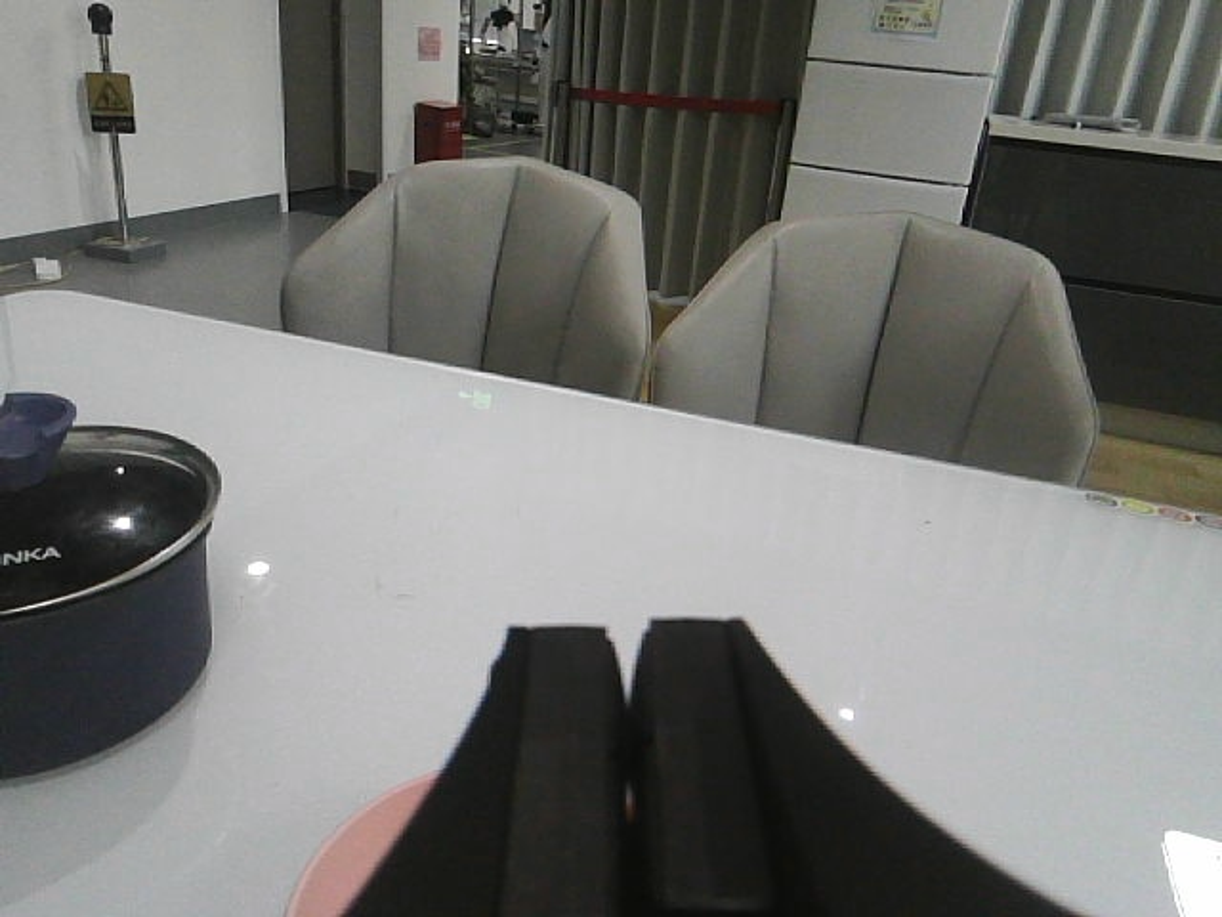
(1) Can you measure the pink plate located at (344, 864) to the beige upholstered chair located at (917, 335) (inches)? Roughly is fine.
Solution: around 35 inches
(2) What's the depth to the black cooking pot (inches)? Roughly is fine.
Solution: around 16 inches
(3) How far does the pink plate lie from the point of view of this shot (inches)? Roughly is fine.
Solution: around 13 inches
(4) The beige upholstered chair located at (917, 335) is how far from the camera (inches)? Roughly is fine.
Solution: around 41 inches
